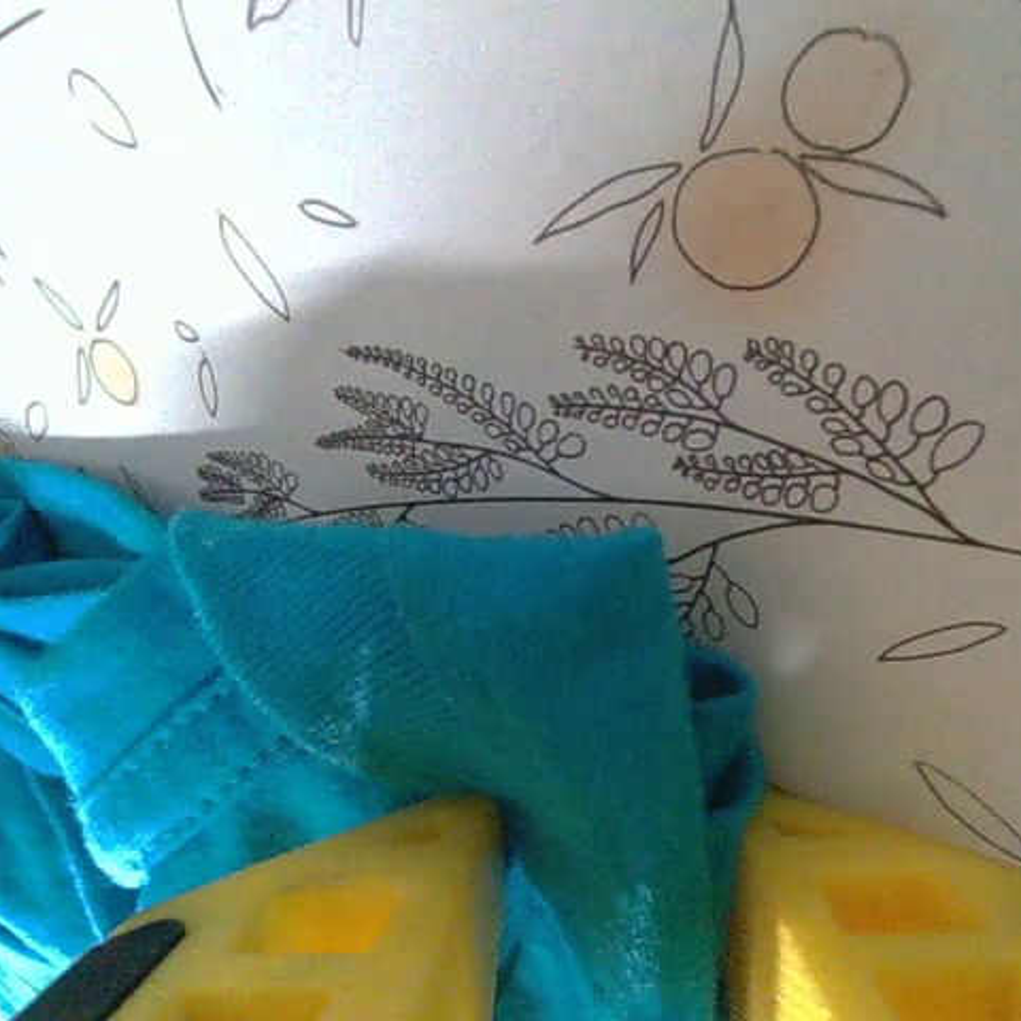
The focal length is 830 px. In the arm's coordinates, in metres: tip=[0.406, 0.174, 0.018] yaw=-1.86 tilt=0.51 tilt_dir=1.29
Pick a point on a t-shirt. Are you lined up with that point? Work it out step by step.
T-shirt: at (445, 660)
Spot straight below the gripper: (610, 826)
Gap right in the image: about -0.007 m
Gap up in the image: about 0.030 m
Image right, in the arm's axes = (cos(yaw), sin(yaw)) = (cos(-1.86), sin(-1.86)) = (-0.285, -0.958)
Image up, in the arm's axes = (-sin(yaw), cos(yaw)) = (0.958, -0.285)
Move = gap right * image right + gap up * image up = -0.007 * (-0.285, -0.958) + 0.030 * (0.958, -0.285) = (0.031, -0.002) m
New position = tip + move = (0.406, 0.174) + (0.031, -0.002) = (0.437, 0.172) m
Distance to move = sqrt(0.031^2 + (-0.002)^2) = 0.031 m
Lined up (within 0.02 m)? 0.031 >= 0.02, so no
